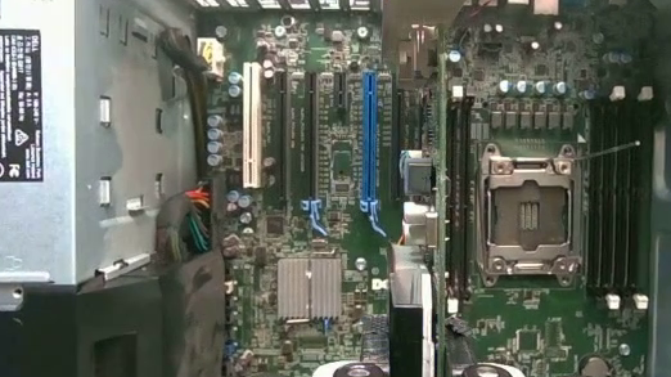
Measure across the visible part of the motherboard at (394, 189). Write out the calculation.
Real size: about 30.5 cm
Edge pixels: (225, 189), (648, 189)
Size in pixels = 648 - 225 = 423 px
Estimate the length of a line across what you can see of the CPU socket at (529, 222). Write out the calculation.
Real size: about 8.3 cm
Edge pixels: (529, 158), (529, 274)
Size in pixels = 274 - 158 = 116 px
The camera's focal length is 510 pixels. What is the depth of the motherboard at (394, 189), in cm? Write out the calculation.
Distance from the camera = focal length * real size / size in pixels = 510 * 30.5 / 423 = 36.8 cm
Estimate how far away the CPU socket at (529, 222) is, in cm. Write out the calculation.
Distance from the camera = focal length * real size / size in pixels = 510 * 8.3 / 116 = 36.5 cm
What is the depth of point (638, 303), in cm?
35.3
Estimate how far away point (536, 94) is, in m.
0.362
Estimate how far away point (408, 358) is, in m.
0.122
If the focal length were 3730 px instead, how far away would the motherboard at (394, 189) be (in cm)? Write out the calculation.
Distance from the camera = focal length * real size / size in pixels = 3730 * 30.5 / 423 = 268.9 cm
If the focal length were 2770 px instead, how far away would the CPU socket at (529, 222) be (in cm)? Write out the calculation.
Distance from the camera = focal length * real size / size in pixels = 2770 * 8.3 / 116 = 198.2 cm
